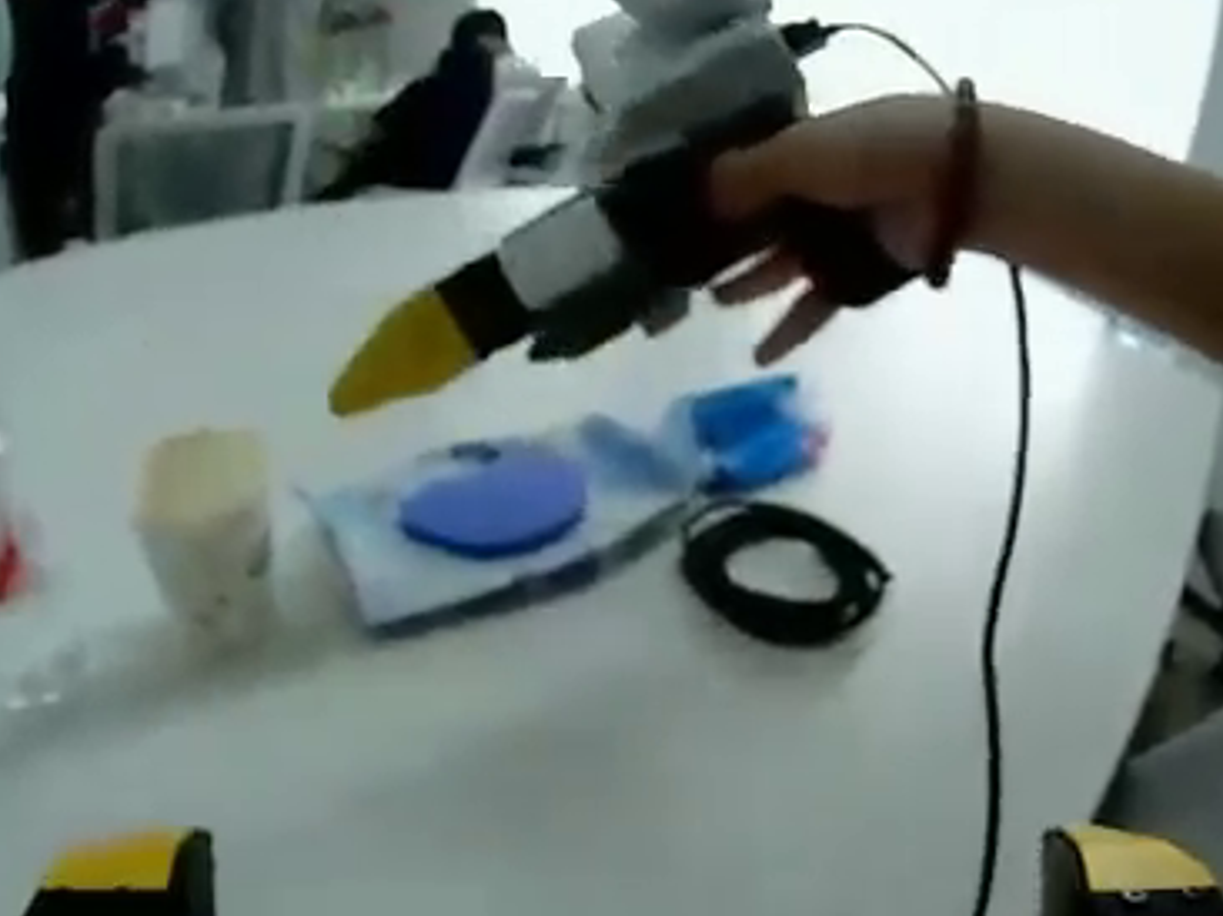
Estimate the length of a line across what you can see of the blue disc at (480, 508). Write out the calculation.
Actual size: about 10.6 cm
Opposite edges: (399, 523), (586, 489)
Apparent size = sqrt((586 - 399)^2 + (523 - 489)^2) = 190 px
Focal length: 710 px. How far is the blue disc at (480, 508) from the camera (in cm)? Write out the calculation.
Depth = focal length * actual size / apparent size = 710 * 10.6 / 190 = 39.6 cm
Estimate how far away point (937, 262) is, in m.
0.189
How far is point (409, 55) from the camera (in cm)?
398.2
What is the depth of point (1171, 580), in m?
0.468
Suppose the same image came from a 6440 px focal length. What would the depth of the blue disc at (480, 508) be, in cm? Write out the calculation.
Depth = focal length * actual size / apparent size = 6440 * 10.6 / 190 = 359.3 cm
